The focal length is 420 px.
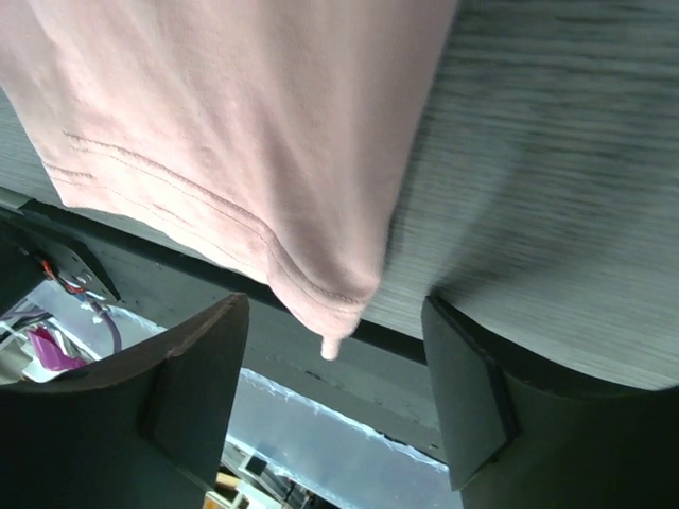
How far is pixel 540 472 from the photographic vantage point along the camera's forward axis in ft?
0.215

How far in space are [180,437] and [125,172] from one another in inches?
4.58

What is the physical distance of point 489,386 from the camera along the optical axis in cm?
8.4

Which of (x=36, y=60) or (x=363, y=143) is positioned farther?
(x=36, y=60)

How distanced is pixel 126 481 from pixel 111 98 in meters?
0.123

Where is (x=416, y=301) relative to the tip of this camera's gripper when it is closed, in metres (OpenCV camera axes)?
(0.031, 0.000, 0.004)

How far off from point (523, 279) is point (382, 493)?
0.369 metres

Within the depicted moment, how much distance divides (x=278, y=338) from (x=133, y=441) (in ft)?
0.574

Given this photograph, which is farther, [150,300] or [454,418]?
[150,300]

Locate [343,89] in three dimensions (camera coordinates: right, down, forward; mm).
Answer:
(1, -40, 102)

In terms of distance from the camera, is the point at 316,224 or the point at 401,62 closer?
the point at 401,62

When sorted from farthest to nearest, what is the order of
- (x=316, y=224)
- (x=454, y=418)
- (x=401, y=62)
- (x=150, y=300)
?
(x=150, y=300), (x=316, y=224), (x=454, y=418), (x=401, y=62)

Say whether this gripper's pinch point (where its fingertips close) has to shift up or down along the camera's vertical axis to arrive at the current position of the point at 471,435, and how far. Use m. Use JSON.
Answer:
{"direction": "down", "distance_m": 0.024}

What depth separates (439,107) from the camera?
3.71 inches

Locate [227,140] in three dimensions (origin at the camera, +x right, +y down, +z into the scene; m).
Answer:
(-0.035, -0.035, 0.128)

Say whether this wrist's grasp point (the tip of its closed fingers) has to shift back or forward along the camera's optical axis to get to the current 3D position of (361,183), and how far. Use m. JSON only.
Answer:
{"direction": "back", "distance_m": 0.035}

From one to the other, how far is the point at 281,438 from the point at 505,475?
1.373ft

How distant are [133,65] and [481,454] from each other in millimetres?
143

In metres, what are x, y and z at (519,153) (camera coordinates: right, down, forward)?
(0.040, -0.023, 0.093)

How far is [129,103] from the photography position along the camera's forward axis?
0.455 feet

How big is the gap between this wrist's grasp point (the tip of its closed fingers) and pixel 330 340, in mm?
23

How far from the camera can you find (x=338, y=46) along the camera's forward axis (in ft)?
0.311

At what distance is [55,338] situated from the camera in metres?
0.835

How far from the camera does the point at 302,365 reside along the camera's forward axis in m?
0.254

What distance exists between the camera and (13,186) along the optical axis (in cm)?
28.8

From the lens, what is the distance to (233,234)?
0.539 feet

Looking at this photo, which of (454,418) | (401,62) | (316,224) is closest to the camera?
(401,62)
